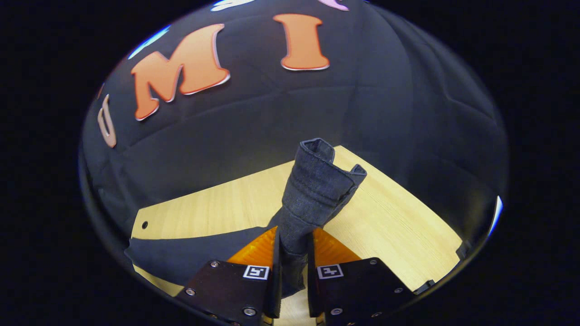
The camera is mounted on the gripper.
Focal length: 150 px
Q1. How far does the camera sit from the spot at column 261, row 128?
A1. 17.5 inches

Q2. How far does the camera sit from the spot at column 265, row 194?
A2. 13.3 inches

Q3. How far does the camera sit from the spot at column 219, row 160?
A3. 18.1 inches

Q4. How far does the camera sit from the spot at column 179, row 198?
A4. 14.0 inches

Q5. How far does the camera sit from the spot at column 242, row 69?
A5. 11.9 inches

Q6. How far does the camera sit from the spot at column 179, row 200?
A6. 13.6 inches

